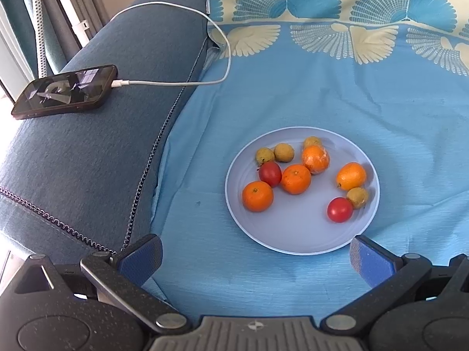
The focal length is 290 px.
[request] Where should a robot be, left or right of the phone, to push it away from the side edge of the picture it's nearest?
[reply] Left.
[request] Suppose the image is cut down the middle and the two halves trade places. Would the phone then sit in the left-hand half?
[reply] No.
